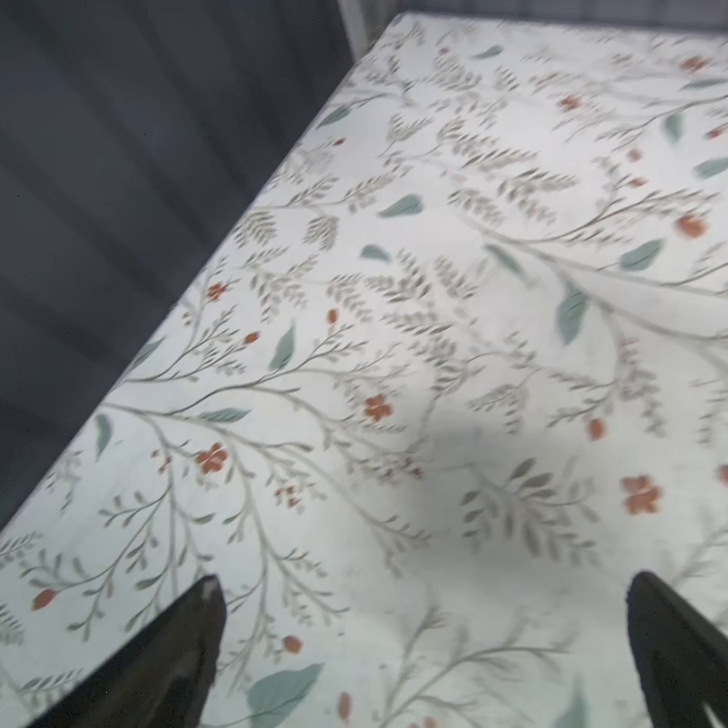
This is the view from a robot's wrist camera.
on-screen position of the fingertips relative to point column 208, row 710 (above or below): above
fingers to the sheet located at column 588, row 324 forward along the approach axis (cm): 14.0
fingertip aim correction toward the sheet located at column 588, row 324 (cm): right by 8.9, then up by 0.8
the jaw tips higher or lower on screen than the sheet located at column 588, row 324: lower
